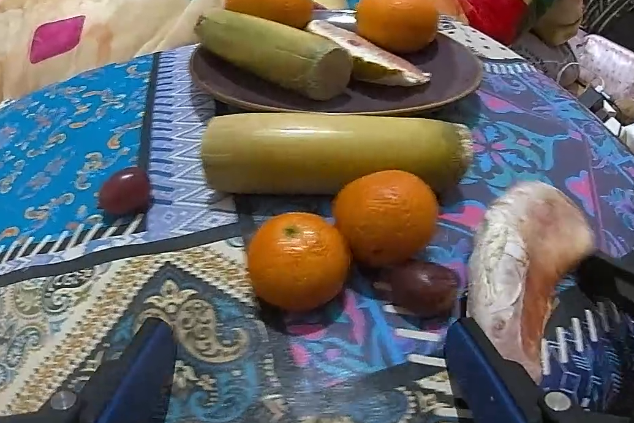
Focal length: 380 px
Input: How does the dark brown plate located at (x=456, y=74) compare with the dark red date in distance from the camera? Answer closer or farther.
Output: farther
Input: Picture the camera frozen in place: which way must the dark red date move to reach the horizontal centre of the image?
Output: left
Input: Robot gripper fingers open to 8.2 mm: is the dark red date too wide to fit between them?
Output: yes
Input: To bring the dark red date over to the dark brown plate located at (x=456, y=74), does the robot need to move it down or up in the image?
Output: up
